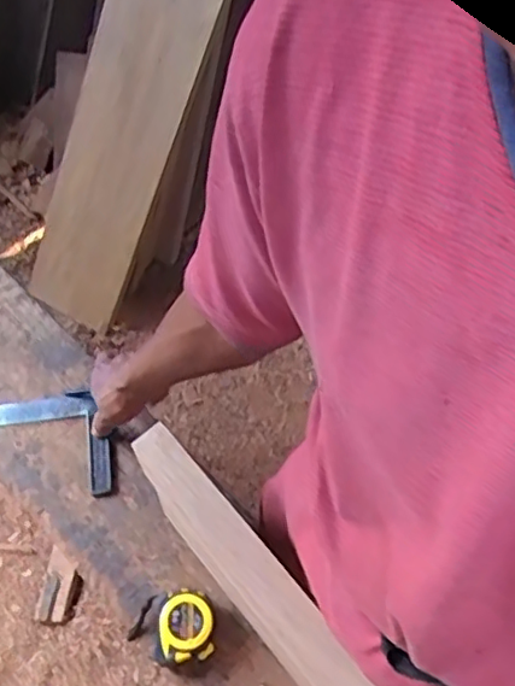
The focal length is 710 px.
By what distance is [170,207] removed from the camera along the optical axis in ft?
4.744

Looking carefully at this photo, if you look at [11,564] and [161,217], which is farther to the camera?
[161,217]

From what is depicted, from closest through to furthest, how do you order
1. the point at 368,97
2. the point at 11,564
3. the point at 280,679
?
1. the point at 368,97
2. the point at 280,679
3. the point at 11,564

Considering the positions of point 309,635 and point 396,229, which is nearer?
point 396,229

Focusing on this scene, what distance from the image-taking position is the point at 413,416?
1.041 feet

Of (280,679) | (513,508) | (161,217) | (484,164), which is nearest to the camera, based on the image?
(484,164)

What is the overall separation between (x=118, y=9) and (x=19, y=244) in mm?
568

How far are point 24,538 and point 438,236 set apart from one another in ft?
2.875

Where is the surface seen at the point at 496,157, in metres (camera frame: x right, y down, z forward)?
(0.075, -0.059, 0.231)

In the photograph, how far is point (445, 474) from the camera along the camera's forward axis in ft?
1.038

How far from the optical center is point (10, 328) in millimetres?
884

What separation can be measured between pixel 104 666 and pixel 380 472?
0.635m

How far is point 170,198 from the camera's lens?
1427 millimetres

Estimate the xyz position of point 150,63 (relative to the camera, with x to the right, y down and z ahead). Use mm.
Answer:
(-168, -437, 1107)

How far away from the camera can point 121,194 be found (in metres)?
1.228

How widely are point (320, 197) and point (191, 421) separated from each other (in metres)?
1.203

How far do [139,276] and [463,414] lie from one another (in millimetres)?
1208

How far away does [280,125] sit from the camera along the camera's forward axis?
0.946 ft

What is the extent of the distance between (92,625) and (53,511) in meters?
0.178

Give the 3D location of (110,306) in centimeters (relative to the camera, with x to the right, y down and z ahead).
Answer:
(-29.1, -7.2, 139.2)

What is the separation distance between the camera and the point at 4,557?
94.0 cm

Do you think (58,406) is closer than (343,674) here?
No

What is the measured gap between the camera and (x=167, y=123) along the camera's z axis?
44.95 inches
